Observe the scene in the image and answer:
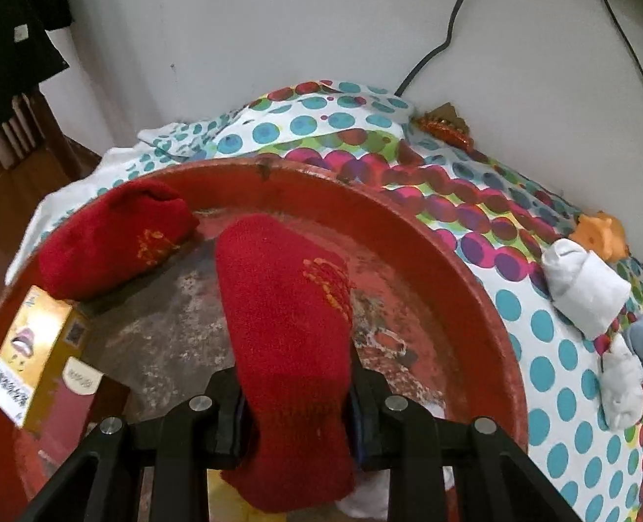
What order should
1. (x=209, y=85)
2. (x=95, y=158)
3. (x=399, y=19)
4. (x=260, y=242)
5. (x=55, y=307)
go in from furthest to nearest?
(x=95, y=158) → (x=209, y=85) → (x=399, y=19) → (x=55, y=307) → (x=260, y=242)

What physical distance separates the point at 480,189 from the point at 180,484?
11.62 inches

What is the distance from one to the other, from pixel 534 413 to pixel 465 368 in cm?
6.9

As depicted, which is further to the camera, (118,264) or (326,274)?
(118,264)

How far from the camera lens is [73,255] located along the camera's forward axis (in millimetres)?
128

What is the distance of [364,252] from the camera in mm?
197

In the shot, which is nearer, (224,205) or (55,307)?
(55,307)

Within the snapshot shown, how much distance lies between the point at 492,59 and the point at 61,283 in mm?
396

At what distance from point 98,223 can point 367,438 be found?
0.540ft

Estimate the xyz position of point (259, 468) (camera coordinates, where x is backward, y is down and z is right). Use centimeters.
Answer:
(-7.2, 6.0, -1.7)

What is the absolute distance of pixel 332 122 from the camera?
0.846 ft

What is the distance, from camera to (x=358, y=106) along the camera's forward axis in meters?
0.272

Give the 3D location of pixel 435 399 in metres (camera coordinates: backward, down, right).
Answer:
(-0.146, 0.075, 0.064)

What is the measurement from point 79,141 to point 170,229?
1637 mm

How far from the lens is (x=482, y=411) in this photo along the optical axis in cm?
12.6

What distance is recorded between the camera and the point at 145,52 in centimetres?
45.1

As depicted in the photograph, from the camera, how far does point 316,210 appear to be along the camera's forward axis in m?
0.200

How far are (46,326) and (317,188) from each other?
0.192 meters

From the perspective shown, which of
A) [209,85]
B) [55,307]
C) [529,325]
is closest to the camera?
[55,307]

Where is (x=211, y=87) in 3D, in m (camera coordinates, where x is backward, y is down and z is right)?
(-0.453, -0.313, -0.190)

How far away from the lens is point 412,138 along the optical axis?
11.18 inches

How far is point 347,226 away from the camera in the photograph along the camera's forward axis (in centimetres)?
19.6
